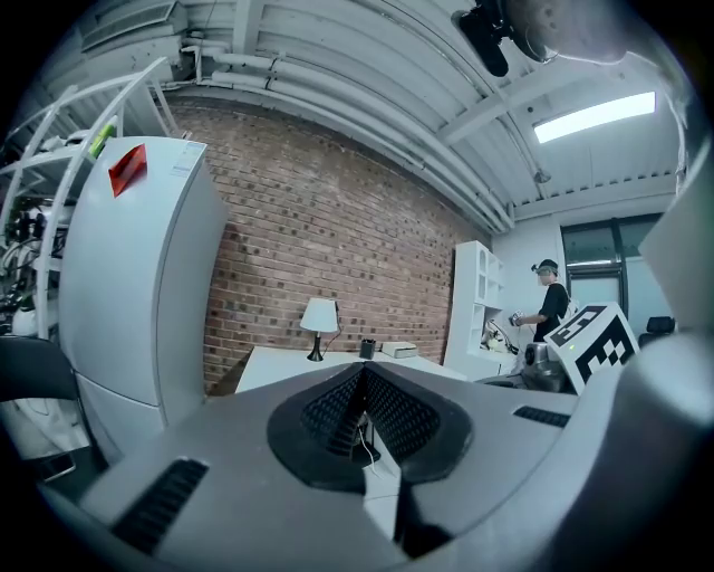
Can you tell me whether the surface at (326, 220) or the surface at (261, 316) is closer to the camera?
The surface at (261, 316)
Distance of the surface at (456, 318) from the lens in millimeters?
Roughly 1586 mm
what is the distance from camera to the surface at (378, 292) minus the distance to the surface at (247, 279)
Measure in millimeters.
Roughly 421 mm
